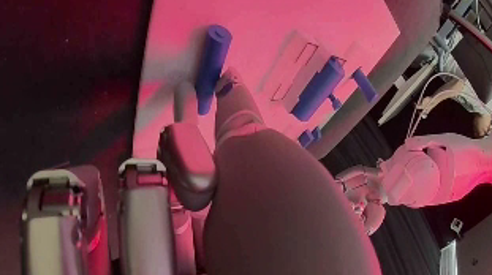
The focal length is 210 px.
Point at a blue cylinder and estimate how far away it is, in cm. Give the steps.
Position in the image: (321, 84)
Opposite edges: (297, 116), (340, 63)
Size in pixels = √((340 - 297)² + (116 - 63)²) = 68 px
True size ≈ 6.0 cm
Depth = focal length × true size / size in pixels = 210 × 6.0 / 68 = 18.5 cm
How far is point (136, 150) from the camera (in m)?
0.156
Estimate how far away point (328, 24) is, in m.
0.168
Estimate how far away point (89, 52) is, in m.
0.088
